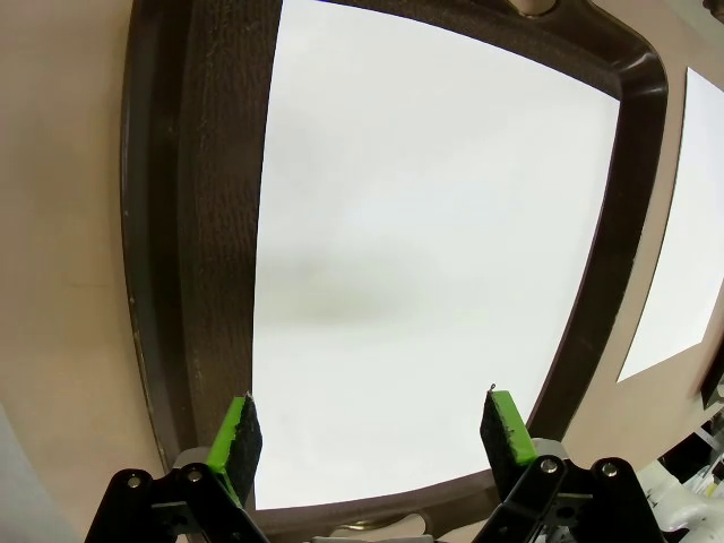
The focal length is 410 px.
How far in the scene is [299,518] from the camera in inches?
10.24

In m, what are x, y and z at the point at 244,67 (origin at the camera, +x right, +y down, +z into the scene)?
(-0.046, -0.082, 0.147)

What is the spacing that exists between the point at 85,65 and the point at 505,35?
196 millimetres

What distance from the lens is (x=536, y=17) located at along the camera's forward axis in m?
0.170

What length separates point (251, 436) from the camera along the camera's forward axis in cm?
12.1

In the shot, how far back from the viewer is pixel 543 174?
0.211 metres

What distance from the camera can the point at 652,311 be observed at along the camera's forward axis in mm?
314

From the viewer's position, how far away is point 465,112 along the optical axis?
0.183 m

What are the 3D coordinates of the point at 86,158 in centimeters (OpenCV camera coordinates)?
(-11.5, -4.7, 14.1)

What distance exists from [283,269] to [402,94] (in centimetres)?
9.6

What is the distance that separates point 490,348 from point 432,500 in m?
0.154

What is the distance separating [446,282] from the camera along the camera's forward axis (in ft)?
0.711

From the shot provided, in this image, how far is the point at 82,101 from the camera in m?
0.132

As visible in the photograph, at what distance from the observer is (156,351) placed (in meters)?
0.166

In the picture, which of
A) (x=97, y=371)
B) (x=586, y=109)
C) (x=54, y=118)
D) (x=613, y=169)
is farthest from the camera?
(x=613, y=169)

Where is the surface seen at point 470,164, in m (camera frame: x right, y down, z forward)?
(0.055, -0.053, 0.194)

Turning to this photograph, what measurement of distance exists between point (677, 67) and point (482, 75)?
204 millimetres

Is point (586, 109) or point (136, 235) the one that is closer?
point (136, 235)

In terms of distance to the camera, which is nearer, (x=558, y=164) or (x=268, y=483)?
(x=558, y=164)

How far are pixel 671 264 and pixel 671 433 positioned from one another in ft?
1.409

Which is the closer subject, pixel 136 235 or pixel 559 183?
pixel 136 235

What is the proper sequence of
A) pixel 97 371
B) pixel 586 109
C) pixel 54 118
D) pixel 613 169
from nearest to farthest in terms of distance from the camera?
pixel 54 118, pixel 97 371, pixel 586 109, pixel 613 169

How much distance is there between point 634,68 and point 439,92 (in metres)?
0.140
